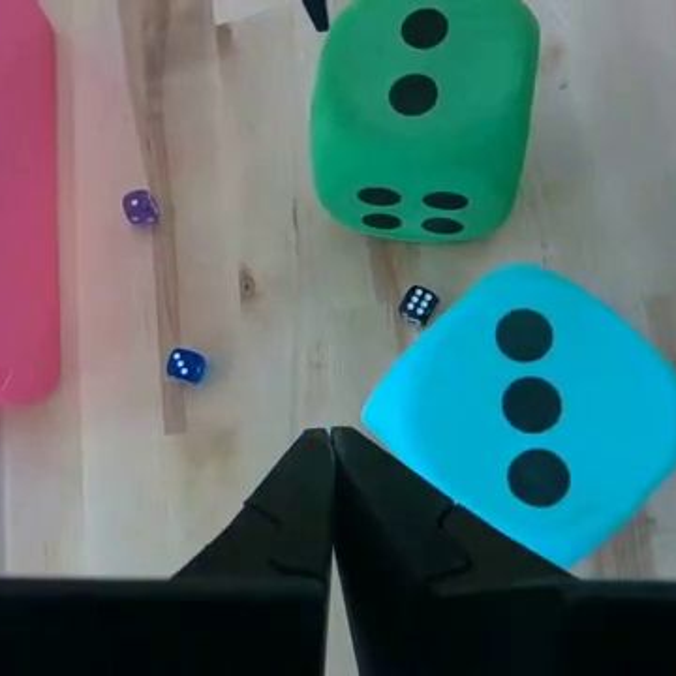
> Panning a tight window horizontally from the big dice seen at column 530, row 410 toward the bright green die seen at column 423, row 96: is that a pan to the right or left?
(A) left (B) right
A
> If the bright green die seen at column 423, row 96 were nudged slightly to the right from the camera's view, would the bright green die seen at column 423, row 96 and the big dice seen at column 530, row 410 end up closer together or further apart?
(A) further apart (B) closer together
B
